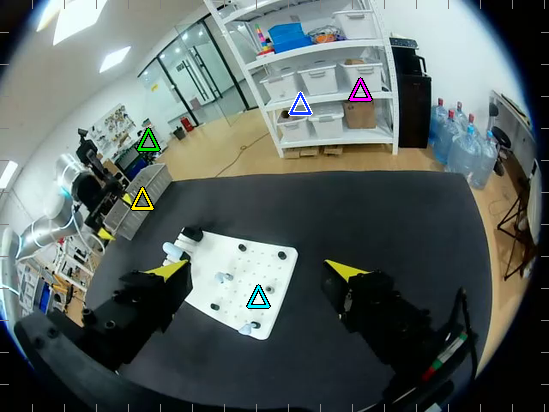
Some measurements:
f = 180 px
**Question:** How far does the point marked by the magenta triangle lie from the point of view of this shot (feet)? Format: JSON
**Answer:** {"estimate_ft": 3.3}

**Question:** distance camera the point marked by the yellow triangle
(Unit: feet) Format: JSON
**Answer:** {"estimate_ft": 1.8}

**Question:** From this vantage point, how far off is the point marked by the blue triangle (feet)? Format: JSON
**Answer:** {"estimate_ft": 4.3}

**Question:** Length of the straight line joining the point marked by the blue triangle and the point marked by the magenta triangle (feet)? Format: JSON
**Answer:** {"estimate_ft": 1.6}

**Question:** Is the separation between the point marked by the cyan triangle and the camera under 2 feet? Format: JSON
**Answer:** {"estimate": true}

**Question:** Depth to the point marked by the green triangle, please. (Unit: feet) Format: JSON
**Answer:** {"estimate_ft": 11.6}

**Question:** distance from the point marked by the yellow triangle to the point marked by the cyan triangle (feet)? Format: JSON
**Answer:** {"estimate_ft": 1.8}

